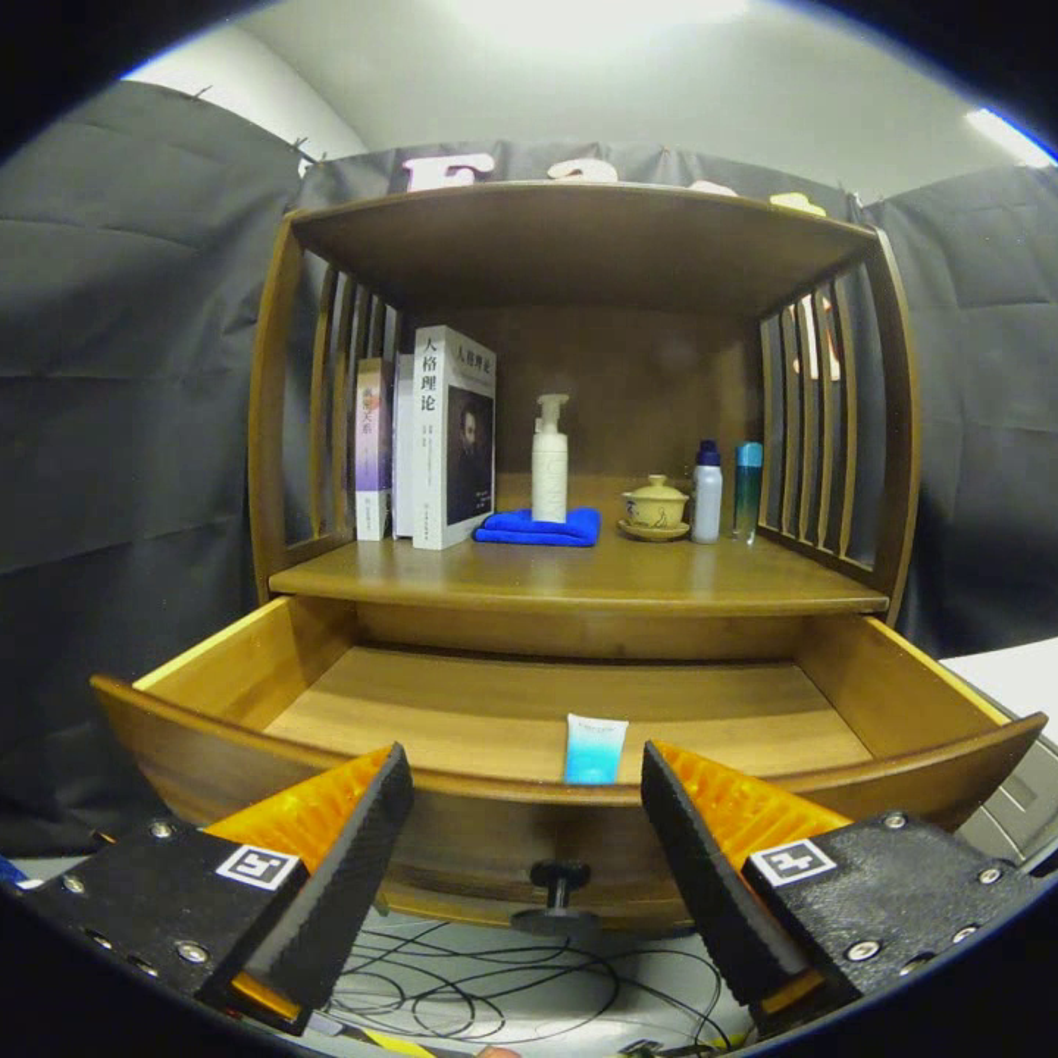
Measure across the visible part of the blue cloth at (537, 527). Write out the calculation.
Actual size ≈ 13.7 cm
Edge pixels: (479, 527), (600, 527)
Size in the image = 600 − 479 = 121 px
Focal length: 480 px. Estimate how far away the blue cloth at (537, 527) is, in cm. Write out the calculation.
Depth = focal length × actual size ÷ size in the image = 480 × 13.7 ÷ 121 = 54.3 cm
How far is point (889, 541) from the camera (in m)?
0.318
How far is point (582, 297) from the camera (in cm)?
57.3
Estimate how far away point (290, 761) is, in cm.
16.0
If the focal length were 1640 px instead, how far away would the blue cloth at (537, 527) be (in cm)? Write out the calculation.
Depth = focal length × actual size ÷ size in the image = 1640 × 13.7 ÷ 121 = 185.7 cm
